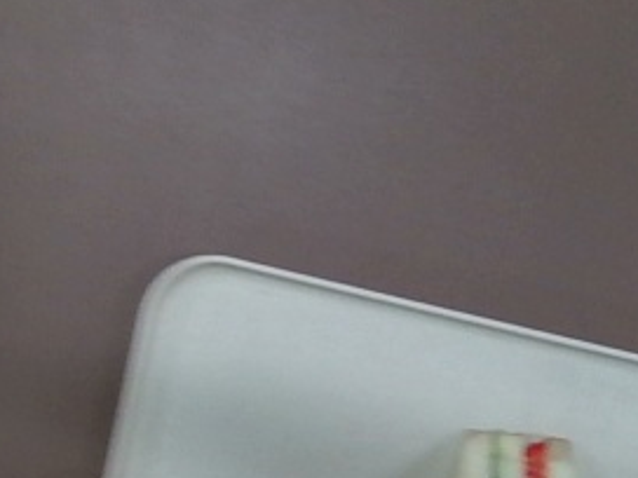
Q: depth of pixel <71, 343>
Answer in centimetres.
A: 42.8 centimetres
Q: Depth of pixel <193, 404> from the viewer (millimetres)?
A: 430 millimetres
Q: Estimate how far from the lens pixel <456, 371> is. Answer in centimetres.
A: 43.6 centimetres
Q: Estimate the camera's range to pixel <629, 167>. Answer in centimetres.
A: 43.9 centimetres
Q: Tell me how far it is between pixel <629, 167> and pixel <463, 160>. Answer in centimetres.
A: 7.4 centimetres
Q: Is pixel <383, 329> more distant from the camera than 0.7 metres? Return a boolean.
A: false
